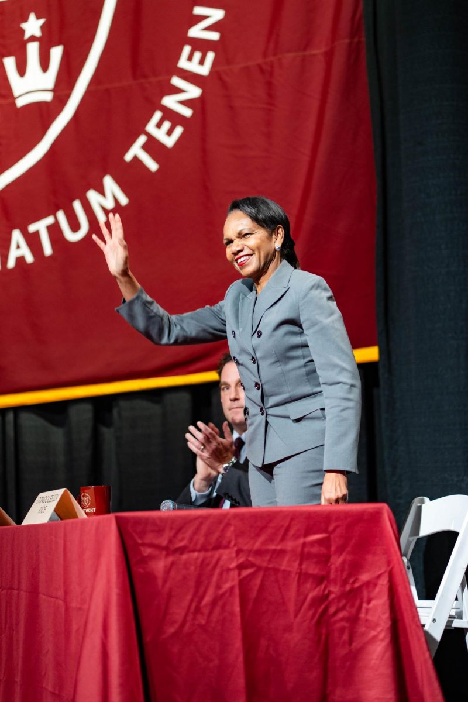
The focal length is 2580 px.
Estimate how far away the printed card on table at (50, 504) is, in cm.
697.1
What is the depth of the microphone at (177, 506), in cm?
724.7
